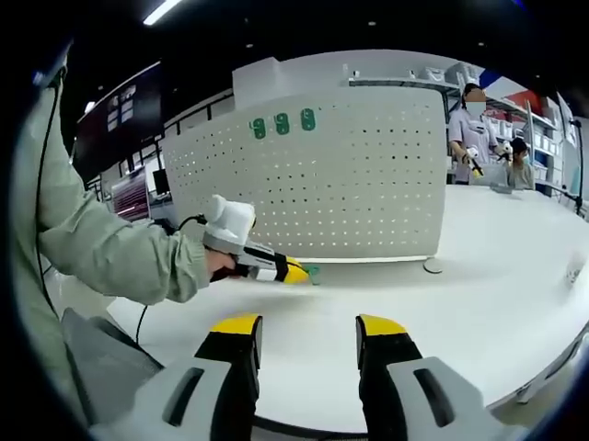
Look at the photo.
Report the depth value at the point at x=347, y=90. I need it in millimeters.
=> 289mm.
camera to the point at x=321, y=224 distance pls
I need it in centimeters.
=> 41cm.
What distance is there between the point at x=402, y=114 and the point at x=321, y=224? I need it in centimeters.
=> 28cm.
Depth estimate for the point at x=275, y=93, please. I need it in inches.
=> 92in.
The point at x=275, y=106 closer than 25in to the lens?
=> Yes.
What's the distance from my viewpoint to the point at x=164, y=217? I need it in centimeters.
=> 219cm.
